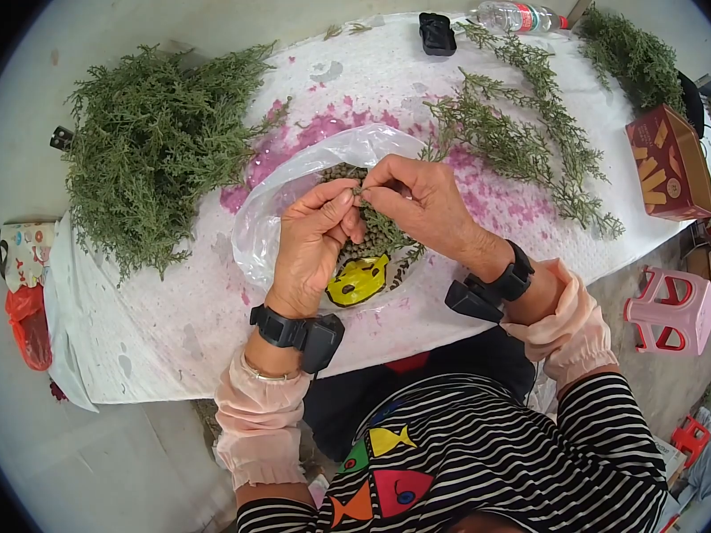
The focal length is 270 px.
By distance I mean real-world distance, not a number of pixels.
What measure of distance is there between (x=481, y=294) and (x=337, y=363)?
0.19 meters

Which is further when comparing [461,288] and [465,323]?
[465,323]

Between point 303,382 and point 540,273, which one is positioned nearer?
point 540,273

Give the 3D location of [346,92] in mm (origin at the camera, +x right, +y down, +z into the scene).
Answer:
(-16, -247, 329)

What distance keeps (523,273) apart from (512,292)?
0.02m

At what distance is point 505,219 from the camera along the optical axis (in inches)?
11.85

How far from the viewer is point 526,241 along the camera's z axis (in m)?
0.30

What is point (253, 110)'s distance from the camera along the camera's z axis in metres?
0.34

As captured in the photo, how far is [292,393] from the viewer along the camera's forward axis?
0.28 metres

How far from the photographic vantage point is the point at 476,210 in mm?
307

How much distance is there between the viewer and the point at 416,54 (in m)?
0.32

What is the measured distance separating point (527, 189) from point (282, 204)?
1.015 feet

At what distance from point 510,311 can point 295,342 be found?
24.6 centimetres

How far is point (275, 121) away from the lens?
0.33m

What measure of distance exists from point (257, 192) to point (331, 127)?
0.16m

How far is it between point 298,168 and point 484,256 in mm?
193

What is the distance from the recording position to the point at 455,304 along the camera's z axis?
0.859 feet

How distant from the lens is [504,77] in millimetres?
302

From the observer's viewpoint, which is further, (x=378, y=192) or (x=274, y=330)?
(x=274, y=330)

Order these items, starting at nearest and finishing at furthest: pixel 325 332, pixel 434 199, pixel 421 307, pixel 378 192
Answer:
pixel 434 199, pixel 378 192, pixel 325 332, pixel 421 307

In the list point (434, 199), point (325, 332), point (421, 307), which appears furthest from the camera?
point (421, 307)

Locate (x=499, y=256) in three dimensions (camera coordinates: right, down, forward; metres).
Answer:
(0.129, -0.010, 0.221)

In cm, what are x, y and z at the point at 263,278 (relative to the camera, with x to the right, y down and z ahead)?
(-10.5, 1.3, 29.8)
